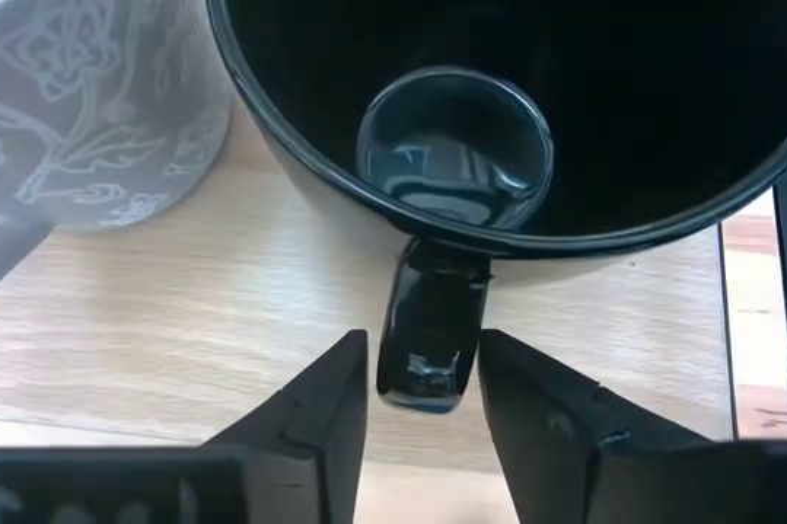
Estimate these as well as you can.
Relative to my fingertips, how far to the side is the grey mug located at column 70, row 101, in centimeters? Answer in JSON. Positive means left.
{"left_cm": 6.9}
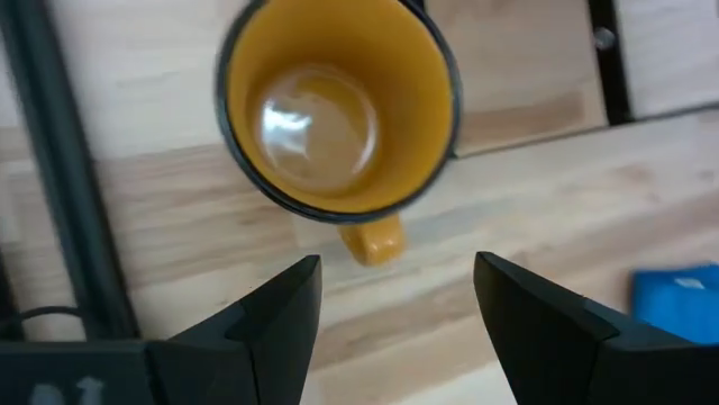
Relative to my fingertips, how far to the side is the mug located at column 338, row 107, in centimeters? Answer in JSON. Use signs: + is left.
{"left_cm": 2.7}
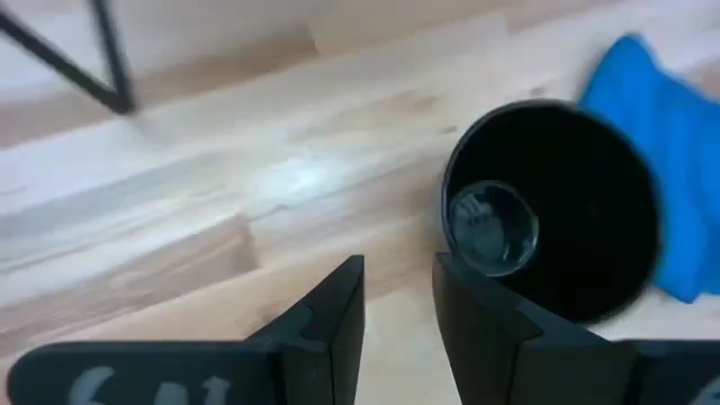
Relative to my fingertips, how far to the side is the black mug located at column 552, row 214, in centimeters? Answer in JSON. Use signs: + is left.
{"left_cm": -10.9}
